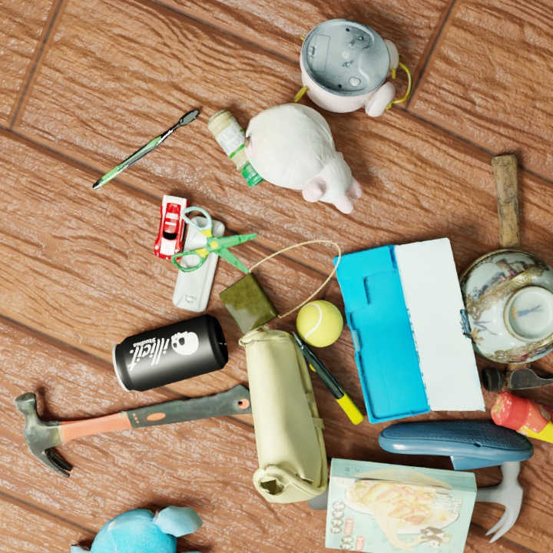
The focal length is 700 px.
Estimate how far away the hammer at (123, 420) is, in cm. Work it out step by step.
Edges: (24, 420), (251, 411)
True span across the line of sight ≈ 32.7 cm
Span in pixels = √((251 - 24)² + (420 - 411)²) = 227 px
Depth = focal length · true span / span in pixels = 700 · 32.7 / 227 = 100.8 cm
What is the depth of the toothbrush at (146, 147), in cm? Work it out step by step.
Edges: (94, 188), (199, 109)
True span across the line of sight ≈ 18.6 cm
Span in pixels = √((199 - 94)² + (188 - 109)²) = 131 px
Depth = focal length · true span / span in pixels = 700 · 18.6 / 131 = 99.4 cm
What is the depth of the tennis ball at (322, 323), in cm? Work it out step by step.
Edges: (320, 299), (320, 347)
True span across the line of sight ≈ 6.7 cm
Span in pixels = 347 - 299 = 48 px
Depth = focal length · true span / span in pixels = 700 · 6.7 / 48 = 97.7 cm
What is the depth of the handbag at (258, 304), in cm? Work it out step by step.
Edges: (231, 316), (340, 247)
True span across the line of sight ≈ 18.2 cm
Span in pixels = √((340 - 231)² + (316 - 247)²) = 129 px
Depth = focal length · true span / span in pixels = 700 · 18.2 / 129 = 98.8 cm
